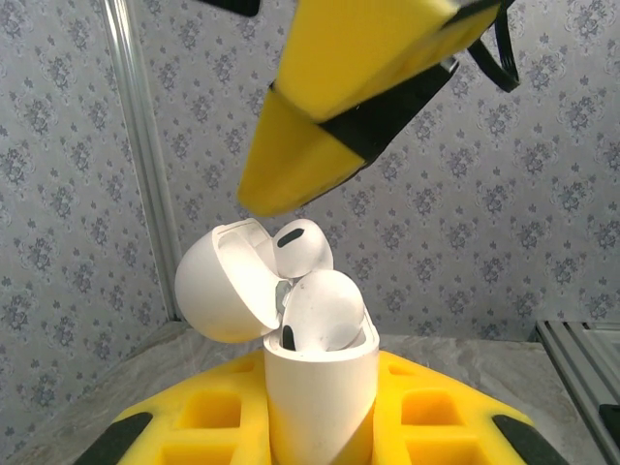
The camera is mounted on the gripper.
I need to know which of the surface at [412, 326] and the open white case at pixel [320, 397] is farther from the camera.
surface at [412, 326]
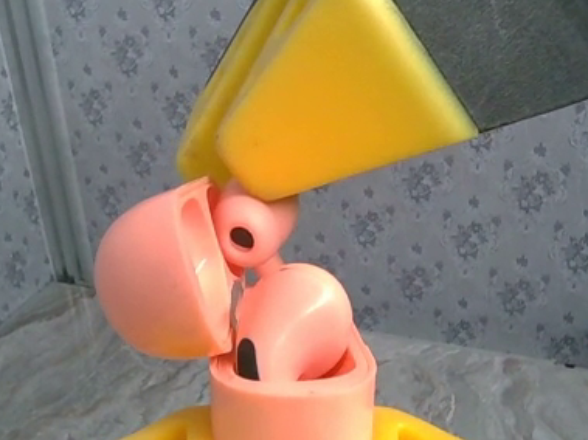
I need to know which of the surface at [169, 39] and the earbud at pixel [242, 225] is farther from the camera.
surface at [169, 39]
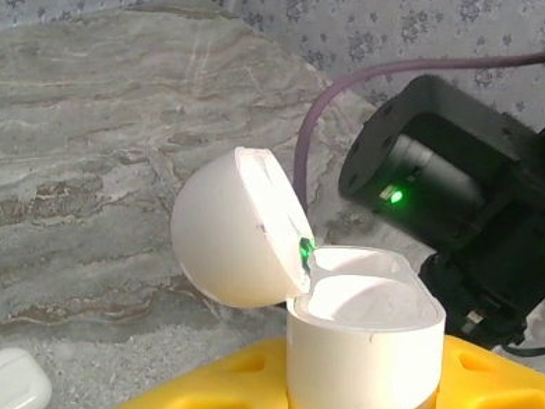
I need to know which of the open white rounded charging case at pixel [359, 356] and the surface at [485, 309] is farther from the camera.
surface at [485, 309]
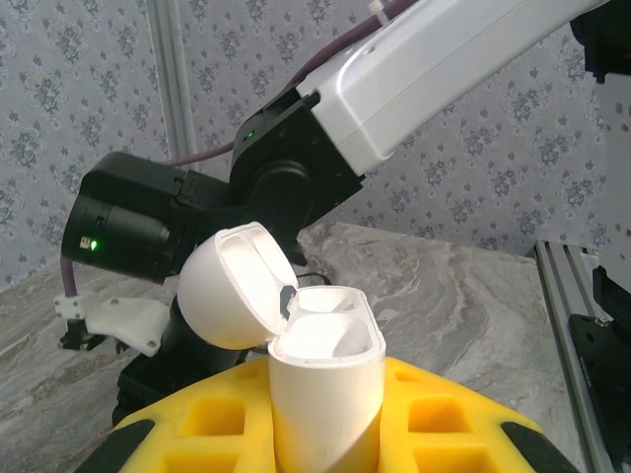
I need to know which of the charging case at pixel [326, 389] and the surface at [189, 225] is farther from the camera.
surface at [189, 225]
